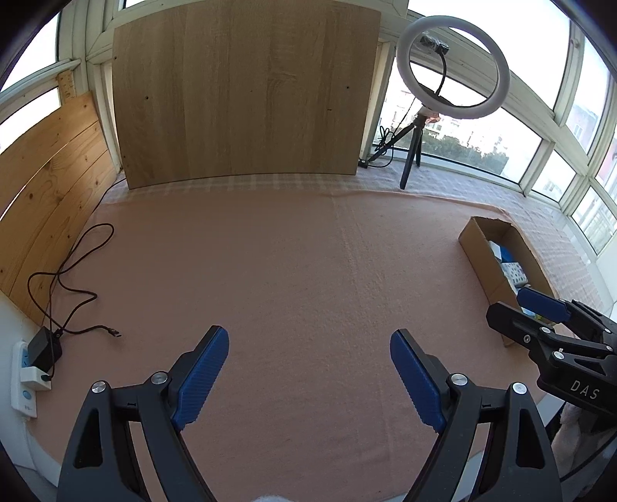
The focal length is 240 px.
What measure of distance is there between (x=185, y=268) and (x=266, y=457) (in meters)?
0.28

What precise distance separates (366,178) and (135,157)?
22.17 inches

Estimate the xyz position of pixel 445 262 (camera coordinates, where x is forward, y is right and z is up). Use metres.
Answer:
(0.392, 0.257, -0.002)

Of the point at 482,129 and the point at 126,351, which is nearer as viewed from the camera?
the point at 126,351

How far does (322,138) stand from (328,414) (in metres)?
0.51

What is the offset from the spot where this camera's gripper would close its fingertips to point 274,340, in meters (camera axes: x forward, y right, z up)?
(0.148, -0.042, -0.063)

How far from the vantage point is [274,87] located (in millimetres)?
377

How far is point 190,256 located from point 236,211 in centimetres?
12.4

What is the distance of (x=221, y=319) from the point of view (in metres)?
0.29

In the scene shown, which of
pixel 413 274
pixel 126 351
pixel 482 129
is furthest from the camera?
pixel 482 129

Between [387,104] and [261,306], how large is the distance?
0.58 meters

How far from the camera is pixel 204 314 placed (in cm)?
28.8

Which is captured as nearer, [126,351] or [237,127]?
[126,351]

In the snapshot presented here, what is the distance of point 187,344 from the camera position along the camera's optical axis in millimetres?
259

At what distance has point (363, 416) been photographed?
0.23 metres

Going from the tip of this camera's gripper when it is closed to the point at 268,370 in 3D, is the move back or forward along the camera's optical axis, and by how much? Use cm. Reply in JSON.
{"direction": "forward", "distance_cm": 12.4}

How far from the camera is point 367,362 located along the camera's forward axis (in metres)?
0.27

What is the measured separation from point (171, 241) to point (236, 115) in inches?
11.07

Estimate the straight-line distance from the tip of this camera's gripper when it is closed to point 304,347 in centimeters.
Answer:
16.2

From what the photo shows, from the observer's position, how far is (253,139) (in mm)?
450

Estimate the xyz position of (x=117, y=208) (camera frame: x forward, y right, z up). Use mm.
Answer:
(399, -434, 120)

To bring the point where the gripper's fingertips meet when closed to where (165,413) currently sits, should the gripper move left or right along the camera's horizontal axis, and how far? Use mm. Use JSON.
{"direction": "left", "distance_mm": 44}

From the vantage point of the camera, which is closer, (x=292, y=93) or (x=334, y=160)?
(x=292, y=93)

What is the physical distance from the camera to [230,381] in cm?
24.0

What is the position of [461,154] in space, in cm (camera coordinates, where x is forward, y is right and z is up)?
(67.4, 56.1, 39.2)

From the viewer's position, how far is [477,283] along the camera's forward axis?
0.37 meters

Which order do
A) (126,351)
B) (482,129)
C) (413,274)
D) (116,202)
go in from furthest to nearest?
(482,129)
(116,202)
(413,274)
(126,351)
